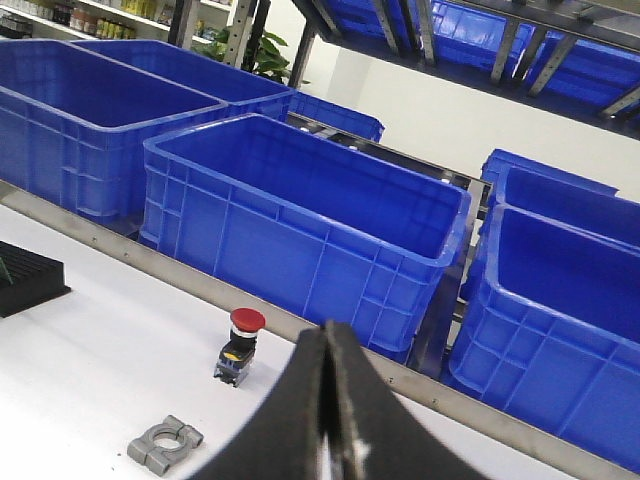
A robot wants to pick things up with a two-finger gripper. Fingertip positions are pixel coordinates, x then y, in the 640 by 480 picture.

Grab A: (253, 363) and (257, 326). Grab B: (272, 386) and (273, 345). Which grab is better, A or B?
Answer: A

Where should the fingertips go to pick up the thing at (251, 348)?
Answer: [[215, 334], [266, 348]]

